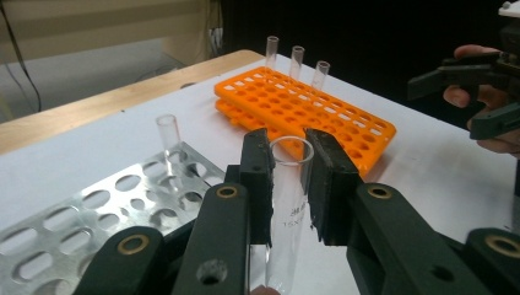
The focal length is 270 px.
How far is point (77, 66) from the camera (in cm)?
184.7
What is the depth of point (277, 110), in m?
0.36
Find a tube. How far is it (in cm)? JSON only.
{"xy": [291, 171], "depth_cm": 8.8}
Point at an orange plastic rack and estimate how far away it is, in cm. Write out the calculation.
Location: (266, 101)
Endpoints: (219, 82), (382, 151)
Span in pixels = sqrt((382 - 219)**2 + (151 - 82)**2) = 177 px
Actual span ~ 24.5 cm
Distance from the camera = focal length * actual span / span in pixels = 270 * 24.5 / 177 = 37.4 cm
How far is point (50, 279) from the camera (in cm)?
14.7
